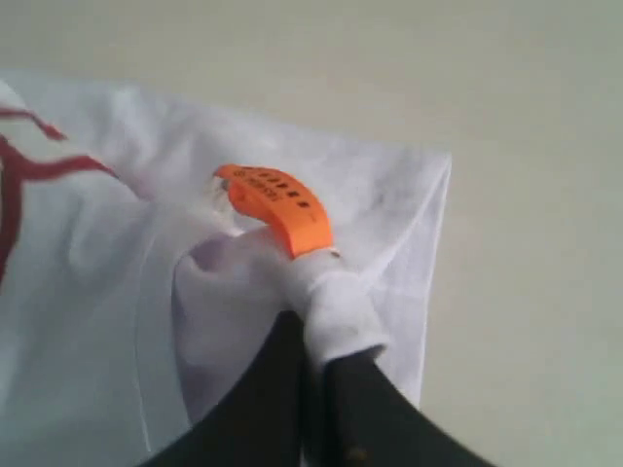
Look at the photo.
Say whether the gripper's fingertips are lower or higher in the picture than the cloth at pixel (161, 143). lower
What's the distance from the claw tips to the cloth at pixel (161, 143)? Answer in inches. 7.6 in
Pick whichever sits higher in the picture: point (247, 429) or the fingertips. the fingertips
